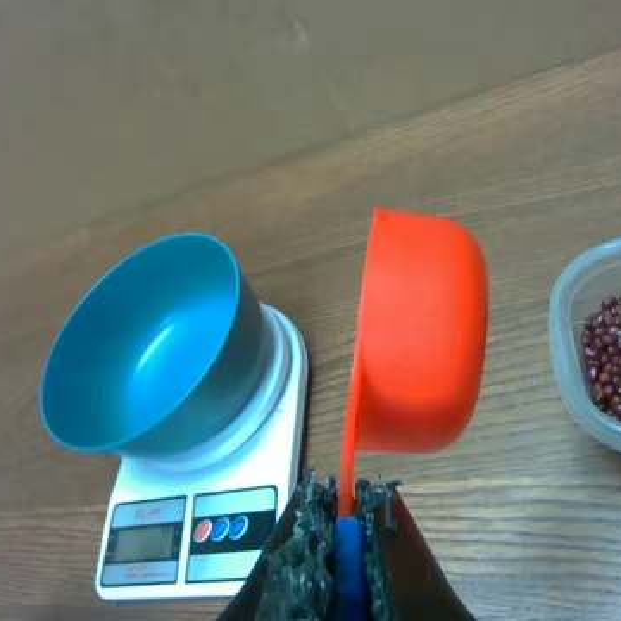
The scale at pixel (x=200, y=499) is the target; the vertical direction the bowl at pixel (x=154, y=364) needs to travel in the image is down.
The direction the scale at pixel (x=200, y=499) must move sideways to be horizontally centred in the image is right.
